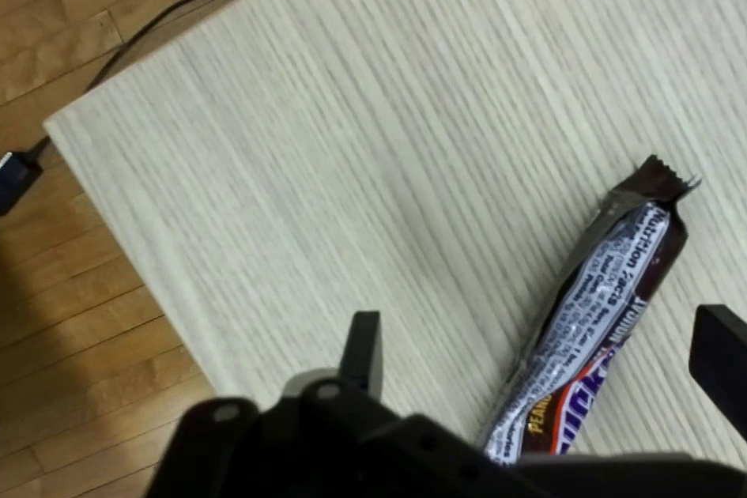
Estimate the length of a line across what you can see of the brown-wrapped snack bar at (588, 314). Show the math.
Actual size ≈ 2.5 cm
Edge pixels: (555, 296), (628, 337)
Size in the image = √((628 − 555)² + (337 − 296)²) = 84 px
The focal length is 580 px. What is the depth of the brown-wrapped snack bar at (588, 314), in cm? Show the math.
Distance from the camera = focal length × actual size ÷ size in the image = 580 × 2.5 ÷ 84 = 17.3 cm
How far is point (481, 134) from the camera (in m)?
0.201
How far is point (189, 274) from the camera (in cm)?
21.5
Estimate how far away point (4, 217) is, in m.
0.884
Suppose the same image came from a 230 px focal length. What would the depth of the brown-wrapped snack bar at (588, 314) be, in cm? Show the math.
Distance from the camera = focal length × actual size ÷ size in the image = 230 × 2.5 ÷ 84 = 6.8 cm
